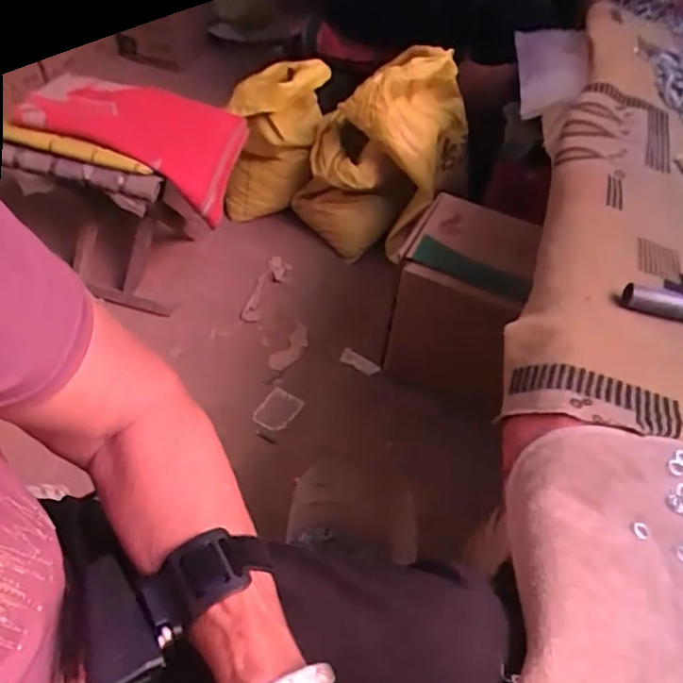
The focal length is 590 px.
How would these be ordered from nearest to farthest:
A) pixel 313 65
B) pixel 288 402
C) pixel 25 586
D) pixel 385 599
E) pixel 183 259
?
pixel 25 586, pixel 385 599, pixel 288 402, pixel 313 65, pixel 183 259

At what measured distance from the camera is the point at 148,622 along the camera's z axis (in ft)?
0.958

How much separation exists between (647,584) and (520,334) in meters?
0.226

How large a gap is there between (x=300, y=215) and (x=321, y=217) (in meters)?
0.051

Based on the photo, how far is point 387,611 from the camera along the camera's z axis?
341 mm

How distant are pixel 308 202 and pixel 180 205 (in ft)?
0.821

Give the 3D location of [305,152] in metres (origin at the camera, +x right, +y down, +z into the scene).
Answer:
(-0.070, -0.364, 1.133)

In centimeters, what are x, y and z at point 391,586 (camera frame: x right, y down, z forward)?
(3.0, 14.7, 35.3)

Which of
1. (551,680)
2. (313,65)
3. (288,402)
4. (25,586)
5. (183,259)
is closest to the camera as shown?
(25,586)

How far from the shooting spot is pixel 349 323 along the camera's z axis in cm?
106.3

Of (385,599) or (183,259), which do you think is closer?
(385,599)

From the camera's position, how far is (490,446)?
2.751 ft

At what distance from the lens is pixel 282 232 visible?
3.905ft

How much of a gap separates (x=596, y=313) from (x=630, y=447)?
0.441ft

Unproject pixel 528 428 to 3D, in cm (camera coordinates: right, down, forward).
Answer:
(14.7, 6.9, 46.2)

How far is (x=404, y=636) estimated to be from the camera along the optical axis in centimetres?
33.0

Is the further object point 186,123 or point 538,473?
point 186,123

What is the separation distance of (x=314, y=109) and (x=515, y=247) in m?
0.538

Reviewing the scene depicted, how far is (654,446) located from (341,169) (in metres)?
0.790

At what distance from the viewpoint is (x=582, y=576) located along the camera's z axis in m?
0.351

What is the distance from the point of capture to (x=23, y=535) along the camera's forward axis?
277 millimetres

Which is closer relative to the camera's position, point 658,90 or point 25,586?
point 25,586

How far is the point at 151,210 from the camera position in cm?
102.9
